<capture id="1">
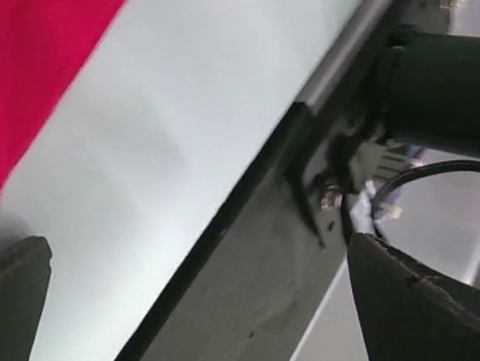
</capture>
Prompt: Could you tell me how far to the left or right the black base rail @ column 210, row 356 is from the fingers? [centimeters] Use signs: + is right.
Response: +0.6

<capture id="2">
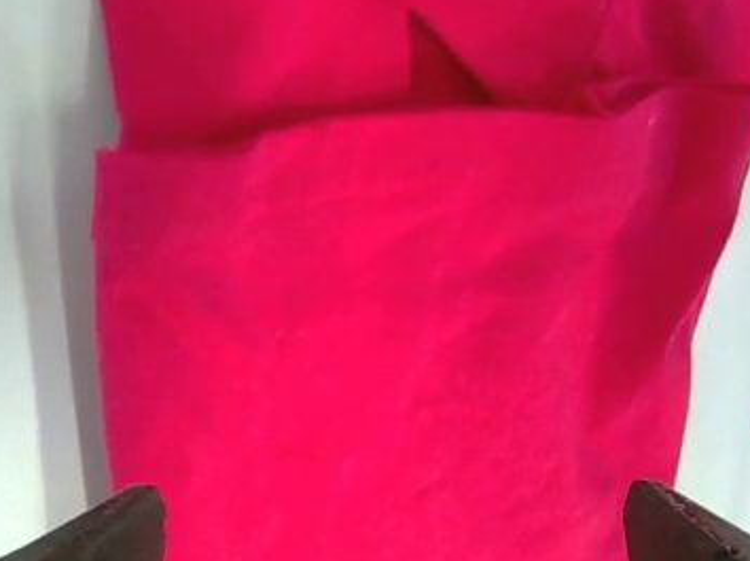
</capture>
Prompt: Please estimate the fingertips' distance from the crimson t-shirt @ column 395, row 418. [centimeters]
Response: 10.5

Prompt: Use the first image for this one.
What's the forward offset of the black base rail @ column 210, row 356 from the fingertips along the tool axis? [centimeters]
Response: 1.0

